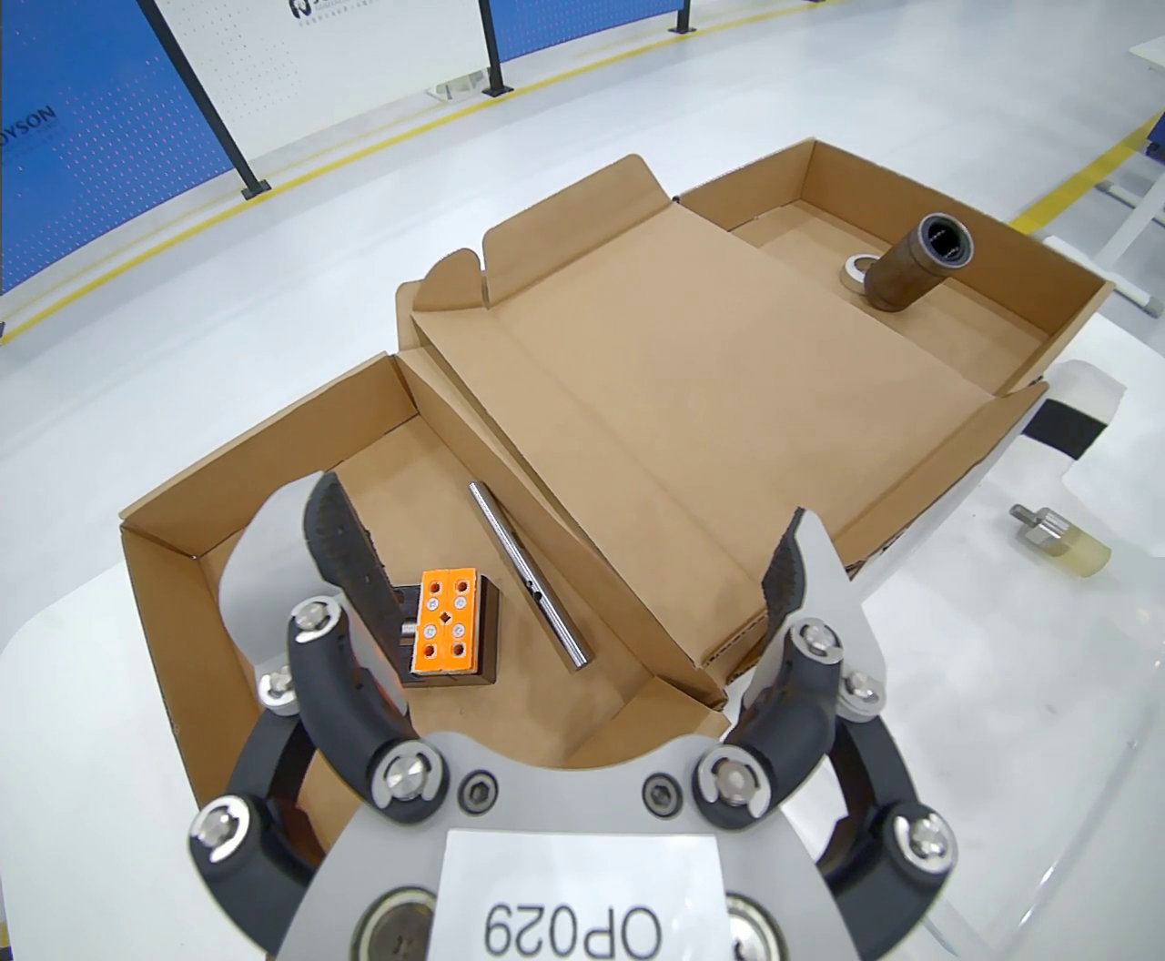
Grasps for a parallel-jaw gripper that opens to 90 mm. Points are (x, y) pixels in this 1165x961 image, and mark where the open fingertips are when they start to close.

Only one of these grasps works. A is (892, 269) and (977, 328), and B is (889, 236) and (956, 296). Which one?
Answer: B

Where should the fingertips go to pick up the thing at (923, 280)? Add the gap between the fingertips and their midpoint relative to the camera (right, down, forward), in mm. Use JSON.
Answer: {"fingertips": [[879, 248], [974, 271]], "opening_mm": 78, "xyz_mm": [309, -196, 353]}

